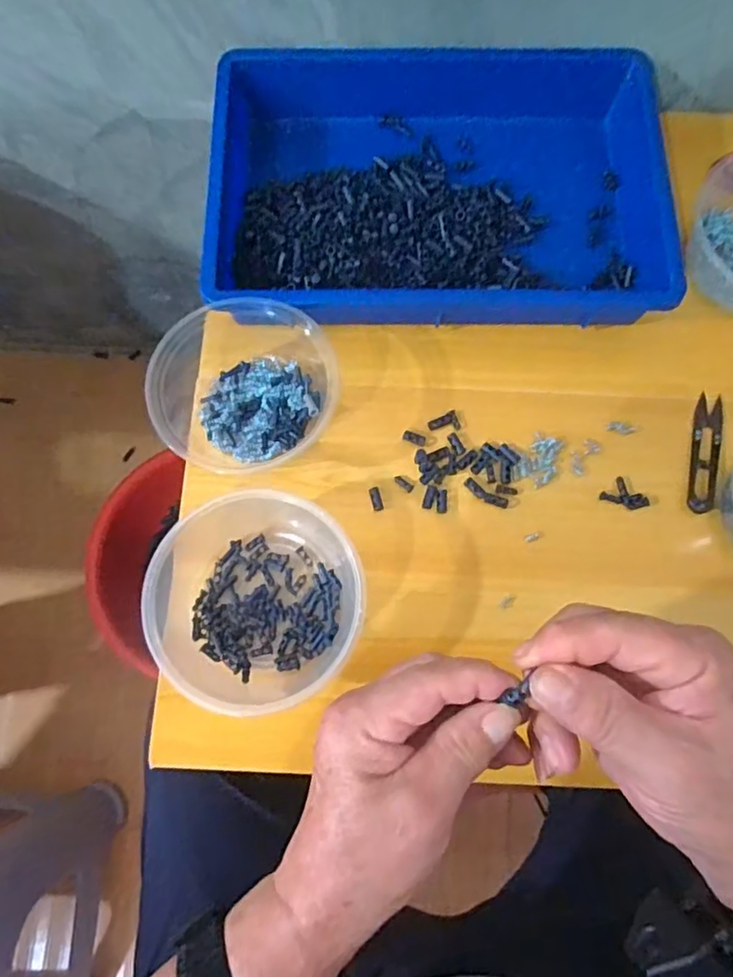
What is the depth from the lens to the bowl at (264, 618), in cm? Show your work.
Opposite edges: (250, 491), (250, 717)
True span parallel to the image plane ≈ 16.0 cm
Apparent span = 717 - 491 = 226 px
Focal length ≈ 590 px
Depth = focal length × true span / apparent span = 590 × 16.0 / 226 = 41.8 cm
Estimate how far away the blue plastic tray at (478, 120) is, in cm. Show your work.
Opposite edges: (205, 199), (675, 199)
True span parallel to the image plane ≈ 39.4 cm
Apparent span = 675 - 205 = 470 px
Depth = focal length × true span / apparent span = 590 × 39.4 / 470 = 49.5 cm
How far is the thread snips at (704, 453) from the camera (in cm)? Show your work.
Opposite edges: (706, 394), (696, 514)
True span parallel to the image plane ≈ 9.5 cm
Apparent span = √((706 - 696)² + (514 - 394)²) = 120 px
Depth = focal length × true span / apparent span = 590 × 9.5 / 120 = 46.7 cm
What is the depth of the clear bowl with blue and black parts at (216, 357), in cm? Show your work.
Opposite edges: (144, 386), (338, 386)
True span parallel to the image plane ≈ 15.0 cm
Apparent span = 338 - 144 = 194 px
Depth = focal length × true span / apparent span = 590 × 15.0 / 194 = 45.6 cm
